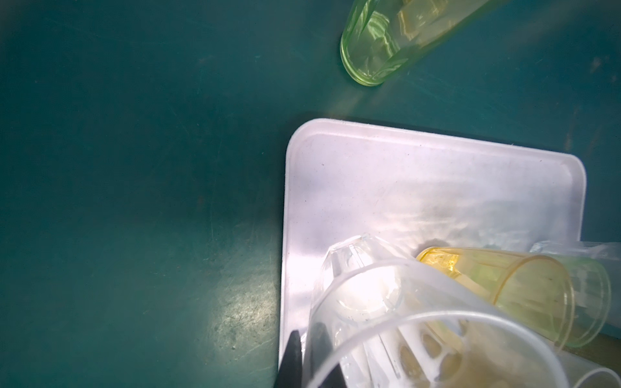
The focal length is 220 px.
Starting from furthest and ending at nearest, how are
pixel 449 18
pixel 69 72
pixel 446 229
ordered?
pixel 446 229 > pixel 69 72 > pixel 449 18

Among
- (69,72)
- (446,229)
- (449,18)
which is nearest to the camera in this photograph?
(449,18)

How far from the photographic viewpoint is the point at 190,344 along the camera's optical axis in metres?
0.187

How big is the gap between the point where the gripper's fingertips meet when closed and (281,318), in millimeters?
112

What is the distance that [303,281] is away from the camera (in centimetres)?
20.4

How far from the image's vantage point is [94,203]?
164mm

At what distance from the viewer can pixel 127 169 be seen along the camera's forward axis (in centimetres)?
16.8

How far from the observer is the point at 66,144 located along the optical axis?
158mm

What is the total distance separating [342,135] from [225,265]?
15.3cm

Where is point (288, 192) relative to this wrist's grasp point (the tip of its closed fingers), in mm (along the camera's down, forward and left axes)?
(-67, 99, 15)

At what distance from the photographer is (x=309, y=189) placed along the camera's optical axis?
7.84 inches

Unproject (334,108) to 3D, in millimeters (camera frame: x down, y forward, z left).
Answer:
(-91, 204, -27)

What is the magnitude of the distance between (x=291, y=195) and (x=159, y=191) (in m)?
0.106

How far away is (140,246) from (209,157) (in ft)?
0.278

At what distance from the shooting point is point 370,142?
0.211 metres

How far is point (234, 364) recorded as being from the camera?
19.7 centimetres

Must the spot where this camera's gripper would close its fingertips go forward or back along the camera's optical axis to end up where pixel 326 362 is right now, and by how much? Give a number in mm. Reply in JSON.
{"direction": "back", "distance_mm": 21}

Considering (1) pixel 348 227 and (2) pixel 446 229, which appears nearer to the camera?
(1) pixel 348 227

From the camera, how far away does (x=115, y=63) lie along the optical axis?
0.162 meters

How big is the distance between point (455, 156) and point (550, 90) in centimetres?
16.2

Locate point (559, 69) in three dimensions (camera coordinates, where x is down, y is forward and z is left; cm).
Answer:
(-16.6, 26.7, -30.9)

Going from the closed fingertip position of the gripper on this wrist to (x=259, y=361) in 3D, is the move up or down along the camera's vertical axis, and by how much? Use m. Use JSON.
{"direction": "down", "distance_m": 0.078}

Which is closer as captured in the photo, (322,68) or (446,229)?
(322,68)

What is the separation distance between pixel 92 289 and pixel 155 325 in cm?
5.3

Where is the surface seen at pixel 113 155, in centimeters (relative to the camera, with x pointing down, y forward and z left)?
(-4.2, 16.5, 14.6)

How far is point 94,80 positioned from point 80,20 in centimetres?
3.8
